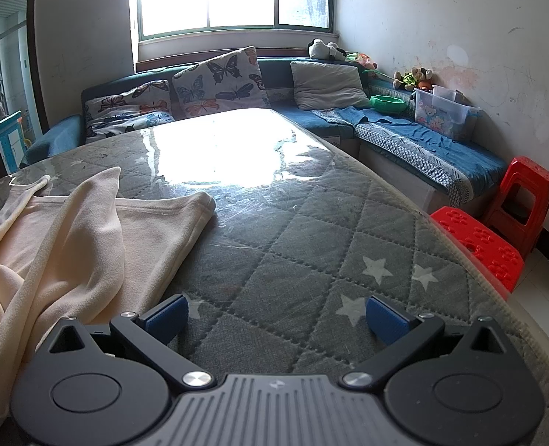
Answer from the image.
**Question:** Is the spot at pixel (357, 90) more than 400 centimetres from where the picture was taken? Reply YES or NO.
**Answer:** NO

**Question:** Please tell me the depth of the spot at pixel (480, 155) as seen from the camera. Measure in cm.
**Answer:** ~122.7 centimetres

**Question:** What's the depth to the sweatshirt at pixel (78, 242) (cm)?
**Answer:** ~13.8 centimetres

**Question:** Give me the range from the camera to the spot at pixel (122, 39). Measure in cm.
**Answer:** ~141.8 centimetres

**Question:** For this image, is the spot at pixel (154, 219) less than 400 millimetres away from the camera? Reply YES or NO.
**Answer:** YES

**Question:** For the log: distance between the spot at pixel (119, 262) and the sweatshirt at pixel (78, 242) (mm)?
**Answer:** ~36 millimetres

